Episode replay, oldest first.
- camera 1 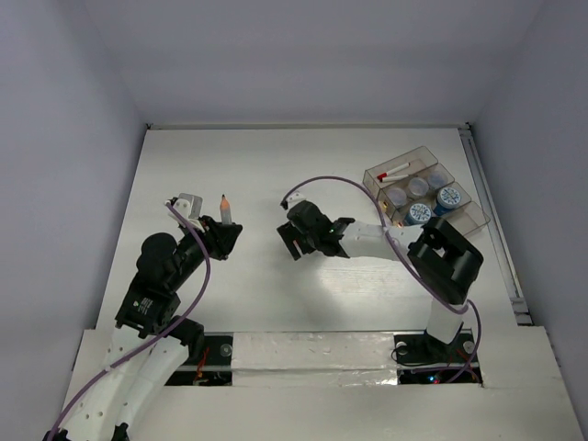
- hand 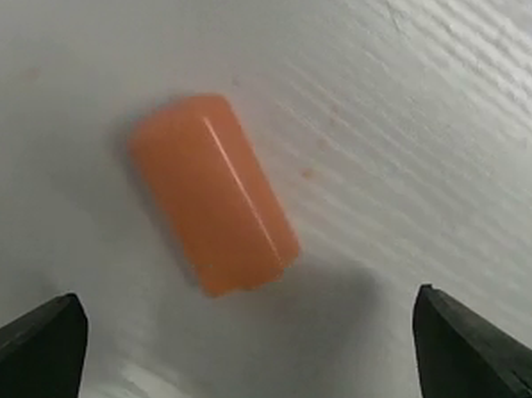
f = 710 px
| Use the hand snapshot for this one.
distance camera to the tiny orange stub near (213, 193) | 15.4 cm |
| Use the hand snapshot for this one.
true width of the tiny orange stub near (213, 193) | 2.5 cm |
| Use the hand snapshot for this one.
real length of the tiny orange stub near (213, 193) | 4.5 cm |
